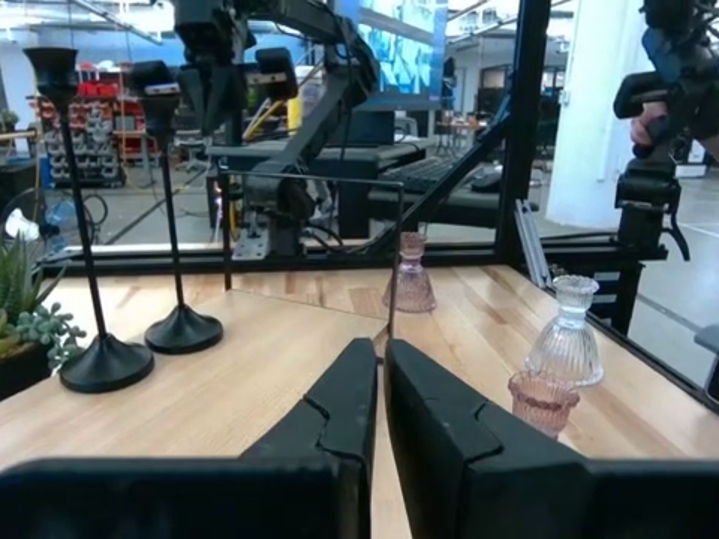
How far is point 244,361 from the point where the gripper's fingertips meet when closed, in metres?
0.328

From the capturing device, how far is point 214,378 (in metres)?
0.392

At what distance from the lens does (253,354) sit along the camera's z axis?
16.88 inches

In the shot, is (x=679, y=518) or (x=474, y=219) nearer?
(x=679, y=518)

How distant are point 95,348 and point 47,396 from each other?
0.048 m

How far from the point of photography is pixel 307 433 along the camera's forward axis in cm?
6.4

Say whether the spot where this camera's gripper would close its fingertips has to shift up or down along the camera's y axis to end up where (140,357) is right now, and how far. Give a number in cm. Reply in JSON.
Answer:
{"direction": "down", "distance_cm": 5.1}

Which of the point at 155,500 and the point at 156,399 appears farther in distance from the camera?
the point at 156,399

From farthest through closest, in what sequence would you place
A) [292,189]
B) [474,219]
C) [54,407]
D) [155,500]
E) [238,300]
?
1. [474,219]
2. [292,189]
3. [238,300]
4. [54,407]
5. [155,500]

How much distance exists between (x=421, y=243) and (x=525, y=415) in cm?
32.7

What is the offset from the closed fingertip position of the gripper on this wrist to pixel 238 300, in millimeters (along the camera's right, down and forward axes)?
(-139, 14, 421)

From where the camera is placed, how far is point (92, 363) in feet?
1.188

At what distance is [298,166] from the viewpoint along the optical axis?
2.314ft

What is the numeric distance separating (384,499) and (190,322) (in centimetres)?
24.8

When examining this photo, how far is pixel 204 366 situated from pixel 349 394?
359mm

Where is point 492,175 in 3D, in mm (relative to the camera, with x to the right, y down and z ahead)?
(227, -161, 848)

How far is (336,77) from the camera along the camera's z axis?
76.2 cm

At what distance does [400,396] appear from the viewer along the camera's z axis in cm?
8.7

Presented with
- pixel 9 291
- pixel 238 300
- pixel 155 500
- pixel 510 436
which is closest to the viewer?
pixel 155 500

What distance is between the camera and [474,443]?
0.062 m

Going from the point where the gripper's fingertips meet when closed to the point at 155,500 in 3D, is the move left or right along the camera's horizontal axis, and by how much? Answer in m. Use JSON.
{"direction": "left", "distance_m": 0.020}

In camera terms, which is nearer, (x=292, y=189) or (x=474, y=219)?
(x=292, y=189)

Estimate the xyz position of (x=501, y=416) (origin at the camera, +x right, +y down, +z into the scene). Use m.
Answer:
(0.020, 0.021, 0.070)

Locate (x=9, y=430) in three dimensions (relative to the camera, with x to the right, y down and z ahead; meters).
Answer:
(-0.227, 0.105, 0.300)

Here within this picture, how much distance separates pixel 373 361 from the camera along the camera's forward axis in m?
0.092

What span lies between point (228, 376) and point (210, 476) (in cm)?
38.1

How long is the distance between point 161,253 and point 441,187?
448 mm
